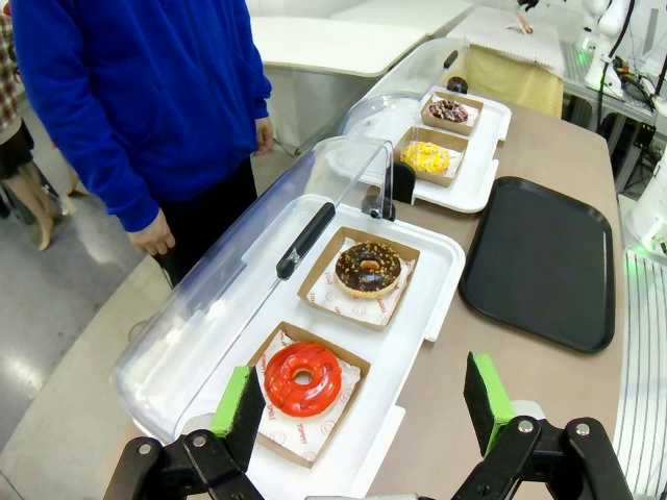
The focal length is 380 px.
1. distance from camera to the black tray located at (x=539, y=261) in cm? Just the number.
56
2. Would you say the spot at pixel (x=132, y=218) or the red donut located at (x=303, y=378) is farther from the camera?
spot at pixel (x=132, y=218)
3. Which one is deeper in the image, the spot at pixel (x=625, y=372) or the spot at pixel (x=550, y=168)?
spot at pixel (x=550, y=168)
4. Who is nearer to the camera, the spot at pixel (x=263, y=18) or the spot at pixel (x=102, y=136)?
spot at pixel (x=102, y=136)
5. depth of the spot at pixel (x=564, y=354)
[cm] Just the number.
45
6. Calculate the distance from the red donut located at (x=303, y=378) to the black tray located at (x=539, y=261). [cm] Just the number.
42
